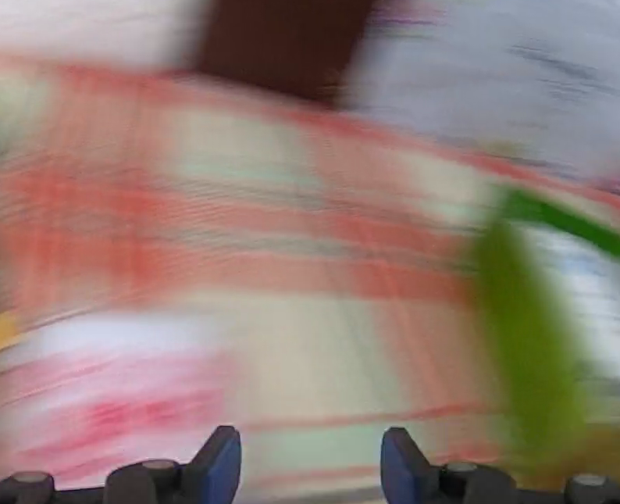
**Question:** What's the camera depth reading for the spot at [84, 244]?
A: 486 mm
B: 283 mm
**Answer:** B

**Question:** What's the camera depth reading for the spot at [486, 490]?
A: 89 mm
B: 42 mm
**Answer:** A

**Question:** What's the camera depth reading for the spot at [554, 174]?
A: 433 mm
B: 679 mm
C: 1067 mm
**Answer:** B

